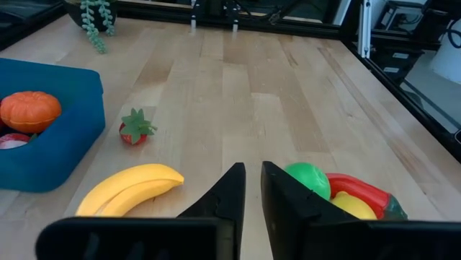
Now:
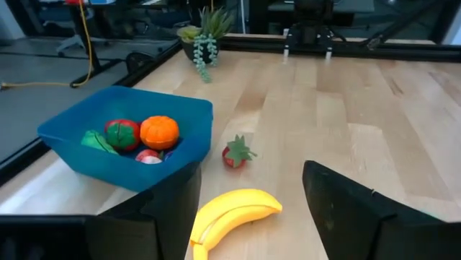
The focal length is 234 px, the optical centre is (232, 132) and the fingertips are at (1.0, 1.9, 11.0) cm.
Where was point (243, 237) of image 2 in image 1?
[145, 214]
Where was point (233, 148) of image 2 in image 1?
[129, 123]
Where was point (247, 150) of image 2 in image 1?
[147, 124]
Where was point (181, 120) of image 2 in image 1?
[62, 95]
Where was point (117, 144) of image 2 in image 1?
out of view
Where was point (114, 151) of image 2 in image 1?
out of view
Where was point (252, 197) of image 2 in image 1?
[153, 172]
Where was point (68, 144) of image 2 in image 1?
out of view
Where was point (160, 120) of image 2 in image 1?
[32, 97]
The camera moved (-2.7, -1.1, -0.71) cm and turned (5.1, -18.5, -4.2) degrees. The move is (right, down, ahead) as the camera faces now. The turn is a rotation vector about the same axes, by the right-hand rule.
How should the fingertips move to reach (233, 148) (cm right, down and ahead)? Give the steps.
Same point in image 1: (129, 123)
Lens distortion: small
Corrected for the turn = (129, 123) rotated by (-5.1, 18.5, 4.2) degrees = (211, 140)
Disparity in x = 211 - 233 = -22 px
Pixels from centre = 211 - 232 = -21 px
Depth = (focal length × move right - pixels from centre × move ahead) / disparity = (234 × (-2.7) - (-21) × (-0.71)) / (-22) = (-631.8 - 14.91) / (-22) = -646.71 / (-22) = 29.4 cm
Right of the camera = (x - centre x) × depth / focal length = (233 - 232) × 29.4 / 234 = 0.1 cm
Down from the camera = (y - centre y) × depth / focal length = (148 - 132) × 29.4 / 234 = 2.0 cm
From the fingertips = (right, down, depth) - fingertips = (0.1, 2.0, 29.4) - (1.0, 1.9, 11.0) = (-0.9, 0.1, 18.4) cm
Would the fingertips close on that exact spot? no
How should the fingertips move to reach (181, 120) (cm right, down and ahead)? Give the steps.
Same point in image 1: (62, 95)
Lens distortion: small
Corrected for the turn = (62, 95) rotated by (-5.1, 18.5, 4.2) degrees = (161, 112)
Disparity in x = 161 - 181 = -20 px
Pixels from centre = 161 - 232 = -71 px
Depth = (focal length × move right - pixels from centre × move ahead) / disparity = (234 × (-2.7) - (-71) × (-0.71)) / (-20) = (-631.8 - 50.41) / (-20) = -682.21 / (-20) = 34.1 cm
Right of the camera = (x - centre x) × depth / focal length = (181 - 232) × 34.1 / 234 = -7.4 cm
Down from the camera = (y - centre y) × depth / focal length = (120 - 132) × 34.1 / 234 = -1.7 cm
From the fingertips = (right, down, depth) - fingertips = (-7.4, -1.7, 34.1) - (1.0, 1.9, 11.0) = (-8.4, -3.6, 23.1) cm
Would the fingertips close on that exact spot? no
